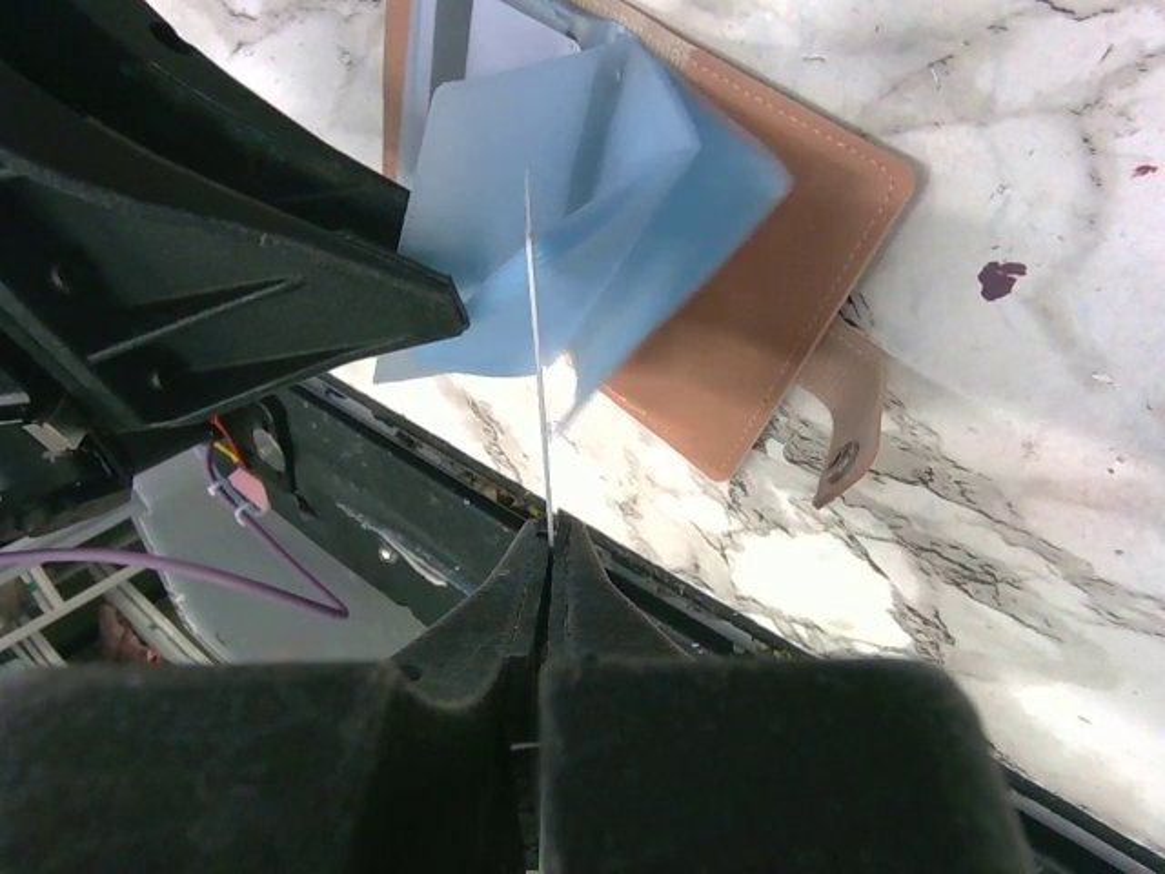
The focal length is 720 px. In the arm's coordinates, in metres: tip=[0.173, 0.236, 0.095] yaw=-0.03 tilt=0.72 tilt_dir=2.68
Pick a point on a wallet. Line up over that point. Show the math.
Wallet: pixel (758, 332)
Going straight down, the gripper lands at: (749, 383)
Gap right in the picture ≈ 0.001 m
Gap up in the picture ≈ 0.016 m
Picture right, in the arm's axes = (cos(yaw), sin(yaw)) = (cos(-0.03), sin(-0.03)) = (1.000, -0.030)
Picture up, in the arm's axes = (-sin(yaw), cos(yaw)) = (0.030, 1.000)
Move = gap right × picture right + gap up × picture up = 0.001 × (1.000, -0.030) + 0.016 × (0.030, 1.000) = (0.001, 0.016) m
Goal = tip + move = (0.173, 0.236) + (0.001, 0.016) = (0.174, 0.252) m
Distance to move = √(0.001² + 0.016²) = 0.016 m
Already lined up (within 0.02 m)? 0.016 < 0.02, so yes
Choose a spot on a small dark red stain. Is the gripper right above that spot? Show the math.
Small dark red stain: pixel (996, 277)
Going straight down, the gripper lands at: (749, 383)
Gap right in the picture ≈ 0.053 m
Gap up in the picture ≈ 0.043 m
Picture right, in the arm's axes = (cos(yaw), sin(yaw)) = (cos(-0.03), sin(-0.03)) = (1.000, -0.030)
Picture up, in the arm's axes = (-sin(yaw), cos(yaw)) = (0.030, 1.000)
Move = gap right × picture right + gap up × picture up = 0.053 × (1.000, -0.030) + 0.043 × (0.030, 1.000) = (0.054, 0.041) m
Goal = tip + move = (0.173, 0.236) + (0.054, 0.041) = (0.227, 0.277) m
Distance to move = √(0.054² + 0.041²) = 0.068 m
Lined up (within 0.02 m)? 0.068 ≥ 0.02, so no
